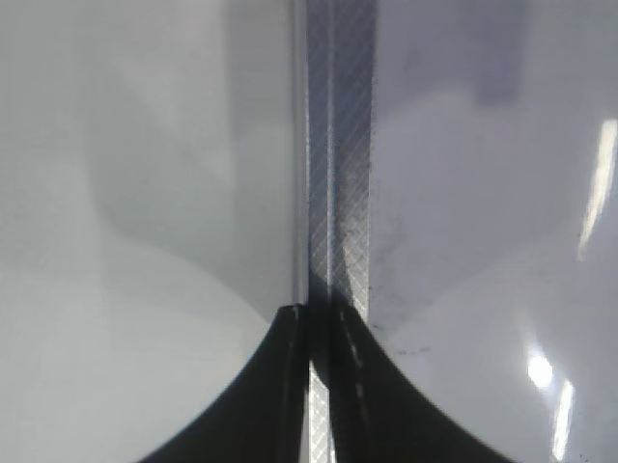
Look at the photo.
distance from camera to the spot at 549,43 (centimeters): 11
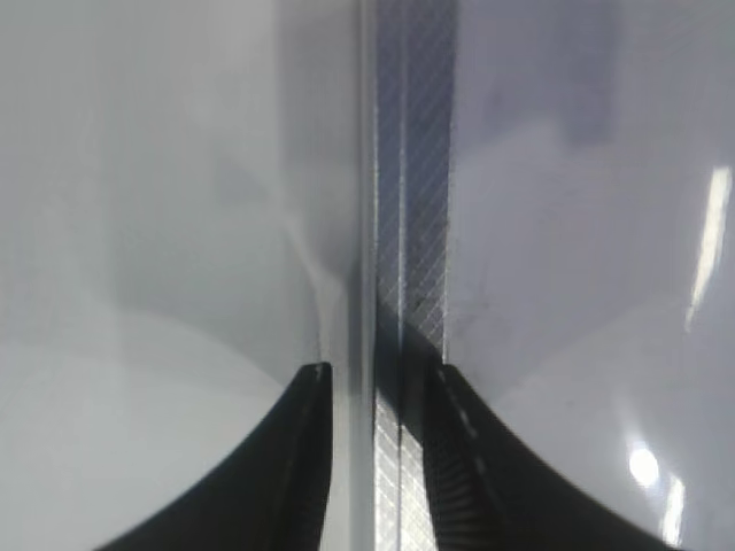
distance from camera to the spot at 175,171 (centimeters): 11
